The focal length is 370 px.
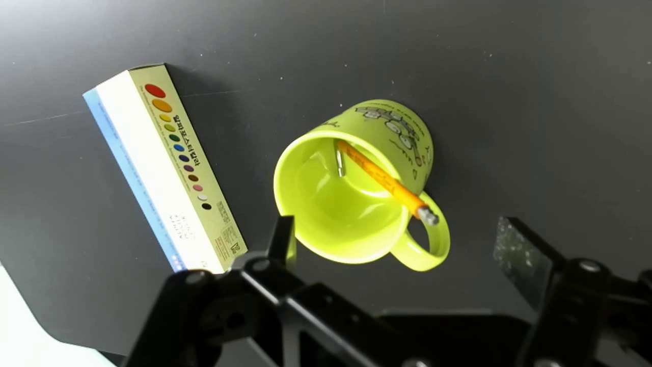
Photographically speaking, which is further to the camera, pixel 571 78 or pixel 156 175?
pixel 156 175

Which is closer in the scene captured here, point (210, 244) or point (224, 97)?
point (224, 97)

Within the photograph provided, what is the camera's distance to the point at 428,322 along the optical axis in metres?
0.093

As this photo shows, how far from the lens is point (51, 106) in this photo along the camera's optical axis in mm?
449

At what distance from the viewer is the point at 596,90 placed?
0.233 meters

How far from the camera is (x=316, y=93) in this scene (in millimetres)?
306

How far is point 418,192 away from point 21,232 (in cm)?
67.3

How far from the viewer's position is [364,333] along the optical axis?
7.9 centimetres

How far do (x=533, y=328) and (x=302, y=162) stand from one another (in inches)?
7.35

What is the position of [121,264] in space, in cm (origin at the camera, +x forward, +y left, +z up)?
(52.8, 29.2, -11.1)

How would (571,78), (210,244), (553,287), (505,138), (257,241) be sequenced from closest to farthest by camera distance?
(553,287) → (571,78) → (505,138) → (210,244) → (257,241)

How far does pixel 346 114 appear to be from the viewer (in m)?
0.243

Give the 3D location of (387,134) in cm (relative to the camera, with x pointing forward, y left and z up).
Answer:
(22.2, -3.5, 3.0)

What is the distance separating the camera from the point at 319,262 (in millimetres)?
380

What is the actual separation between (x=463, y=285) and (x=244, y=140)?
0.781 ft

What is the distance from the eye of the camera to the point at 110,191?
47.1 centimetres

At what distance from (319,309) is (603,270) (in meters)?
0.090

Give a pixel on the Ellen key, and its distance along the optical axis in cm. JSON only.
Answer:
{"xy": [382, 175], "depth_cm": 20.6}

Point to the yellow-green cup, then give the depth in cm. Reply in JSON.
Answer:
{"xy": [351, 209], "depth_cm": 28.7}
